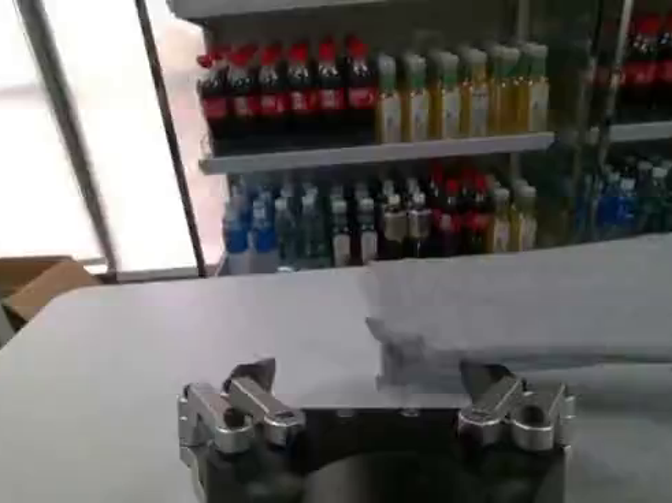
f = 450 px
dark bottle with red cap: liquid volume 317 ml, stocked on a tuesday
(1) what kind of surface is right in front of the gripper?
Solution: a smooth, whitish tabletop
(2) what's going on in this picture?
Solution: a two-jawed gripper is over a pale tabletop, with shelves of bottled drinks behind it.
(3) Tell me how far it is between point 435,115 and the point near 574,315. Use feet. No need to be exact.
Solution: 3
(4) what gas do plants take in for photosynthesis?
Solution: carbon dioxide
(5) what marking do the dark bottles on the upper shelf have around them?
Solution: a red label band
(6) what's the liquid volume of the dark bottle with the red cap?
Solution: its liquid volume is 317 ml.
